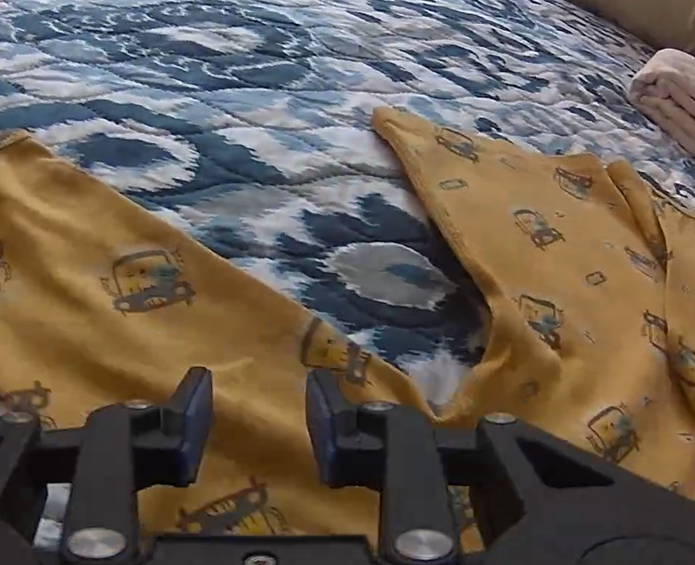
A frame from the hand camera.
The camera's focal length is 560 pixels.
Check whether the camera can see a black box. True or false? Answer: False.
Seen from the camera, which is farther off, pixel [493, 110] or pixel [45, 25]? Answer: Pixel [493, 110].
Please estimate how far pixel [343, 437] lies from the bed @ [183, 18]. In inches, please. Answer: 13.7 inches.
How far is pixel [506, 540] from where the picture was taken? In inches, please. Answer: 2.4 inches.
